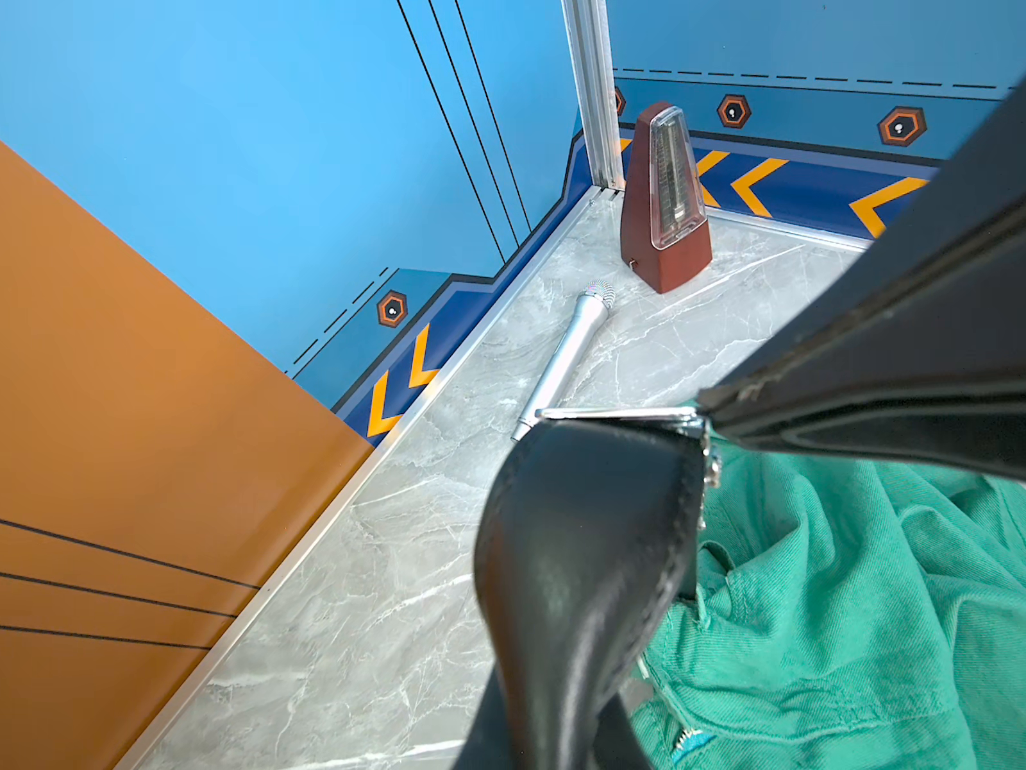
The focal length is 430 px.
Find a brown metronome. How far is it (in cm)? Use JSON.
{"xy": [665, 231], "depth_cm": 54.7}
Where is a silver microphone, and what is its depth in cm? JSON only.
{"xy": [593, 306], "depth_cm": 56.2}
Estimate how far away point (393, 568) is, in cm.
48.1
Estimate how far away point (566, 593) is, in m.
0.065
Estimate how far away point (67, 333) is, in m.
0.323
